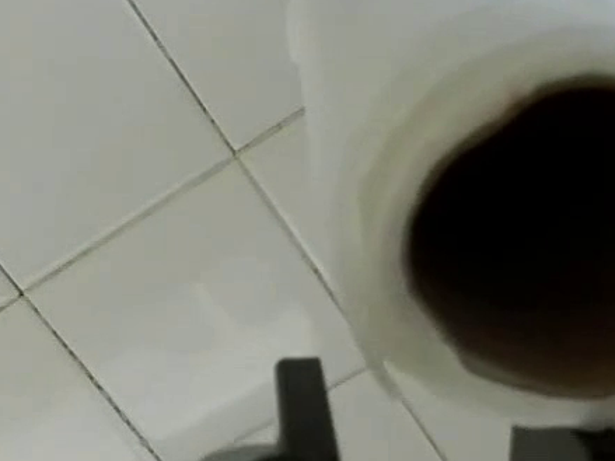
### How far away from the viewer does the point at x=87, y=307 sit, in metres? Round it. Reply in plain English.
Depth: 0.44m.

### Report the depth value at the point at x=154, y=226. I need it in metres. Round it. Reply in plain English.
The camera is 0.43m from the point at x=154, y=226.

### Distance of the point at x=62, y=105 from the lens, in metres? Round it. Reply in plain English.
About 0.41m.

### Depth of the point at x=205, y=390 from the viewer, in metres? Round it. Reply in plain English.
The depth is 0.46m.

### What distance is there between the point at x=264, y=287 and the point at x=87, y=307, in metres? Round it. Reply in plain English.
Somewhere around 0.08m.

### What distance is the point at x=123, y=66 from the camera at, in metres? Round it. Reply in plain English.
Estimated at 0.41m.

